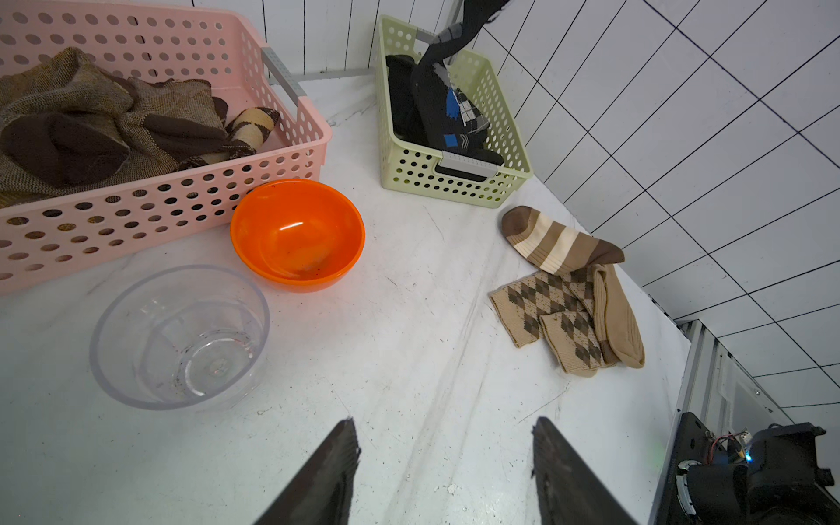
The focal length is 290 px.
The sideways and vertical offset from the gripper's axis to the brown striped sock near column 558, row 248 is 7.3in right and 3.6in down.
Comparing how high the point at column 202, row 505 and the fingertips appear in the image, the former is lower.
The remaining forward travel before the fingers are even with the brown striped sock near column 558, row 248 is 13.4in.
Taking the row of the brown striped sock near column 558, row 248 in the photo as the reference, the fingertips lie below it.
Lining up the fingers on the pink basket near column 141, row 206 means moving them 9.1in left and 0.8in up.
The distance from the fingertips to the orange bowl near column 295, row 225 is 10.6in.
